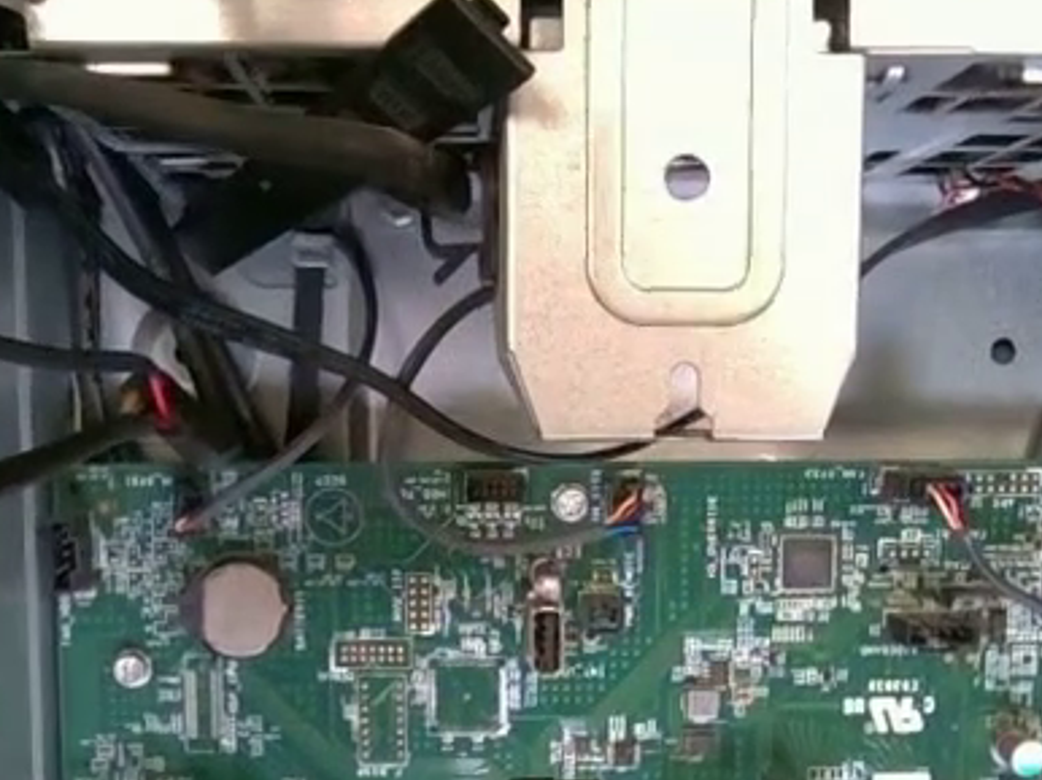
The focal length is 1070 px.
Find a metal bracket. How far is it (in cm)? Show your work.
Position in the image: (678, 249)
Endpoints: (509, 127), (860, 135)
Size in pixels = sqrt((860 - 509)^2 + (135 - 127)^2) = 351 px
Physical size ≈ 4.8 cm
Depth = focal length * physical size / size in pixels = 1070 * 4.8 / 351 = 14.6 cm
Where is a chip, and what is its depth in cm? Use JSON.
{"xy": [811, 554], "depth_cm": 23.2}
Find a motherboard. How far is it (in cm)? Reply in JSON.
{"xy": [311, 676], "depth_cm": 23.3}
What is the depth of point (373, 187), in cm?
14.6
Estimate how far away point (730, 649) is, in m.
0.23
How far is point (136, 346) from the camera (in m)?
0.24
